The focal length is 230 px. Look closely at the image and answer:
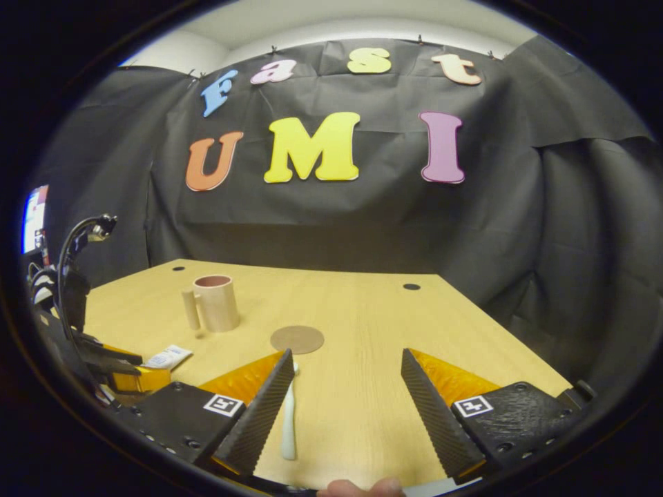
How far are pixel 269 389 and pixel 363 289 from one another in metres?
0.506

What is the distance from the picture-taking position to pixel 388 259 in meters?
0.733

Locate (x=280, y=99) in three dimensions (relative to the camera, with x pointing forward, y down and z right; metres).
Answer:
(0.787, -0.781, -0.258)

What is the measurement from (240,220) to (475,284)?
0.898 meters

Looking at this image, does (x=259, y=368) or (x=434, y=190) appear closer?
(x=259, y=368)

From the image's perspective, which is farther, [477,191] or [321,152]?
[321,152]

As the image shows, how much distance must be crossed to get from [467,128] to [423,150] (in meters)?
0.230

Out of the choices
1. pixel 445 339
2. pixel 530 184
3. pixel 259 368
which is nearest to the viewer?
pixel 259 368

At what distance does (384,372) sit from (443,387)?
0.663 feet

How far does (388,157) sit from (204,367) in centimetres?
78.5

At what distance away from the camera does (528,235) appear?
21.69 inches

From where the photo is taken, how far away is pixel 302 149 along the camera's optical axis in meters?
0.754

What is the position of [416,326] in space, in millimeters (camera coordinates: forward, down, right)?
(374, 167, 159)

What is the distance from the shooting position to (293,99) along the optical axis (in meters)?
0.772

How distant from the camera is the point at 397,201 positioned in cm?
68.0

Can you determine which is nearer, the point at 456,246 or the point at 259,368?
the point at 259,368

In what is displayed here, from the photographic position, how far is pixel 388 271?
74.0 centimetres

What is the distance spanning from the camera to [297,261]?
79.1cm

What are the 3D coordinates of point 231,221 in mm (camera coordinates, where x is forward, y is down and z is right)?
(812, -123, -399)

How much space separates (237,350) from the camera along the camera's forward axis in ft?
0.966

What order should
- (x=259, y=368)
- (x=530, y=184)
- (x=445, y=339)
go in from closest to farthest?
1. (x=259, y=368)
2. (x=445, y=339)
3. (x=530, y=184)

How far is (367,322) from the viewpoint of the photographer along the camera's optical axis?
1.311ft

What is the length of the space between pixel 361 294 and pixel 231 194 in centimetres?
67.1
